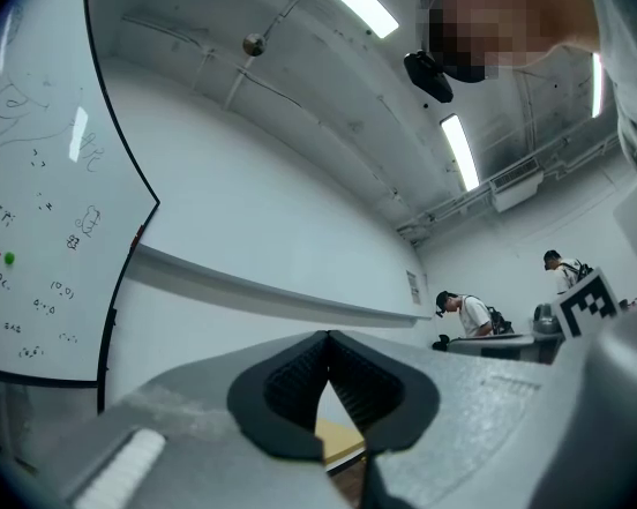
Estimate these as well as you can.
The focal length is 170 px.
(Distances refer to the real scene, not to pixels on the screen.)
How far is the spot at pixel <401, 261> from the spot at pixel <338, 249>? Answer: about 1.50 m
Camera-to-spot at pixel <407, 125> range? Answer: about 1.62 m
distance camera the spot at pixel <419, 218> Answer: about 2.71 m
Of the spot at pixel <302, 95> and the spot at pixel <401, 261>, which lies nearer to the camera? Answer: the spot at pixel <302, 95>
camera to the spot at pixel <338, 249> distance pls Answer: about 1.64 m
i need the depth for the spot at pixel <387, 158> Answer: about 2.04 m
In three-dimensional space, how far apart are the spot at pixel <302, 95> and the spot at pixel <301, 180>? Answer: about 0.96 m
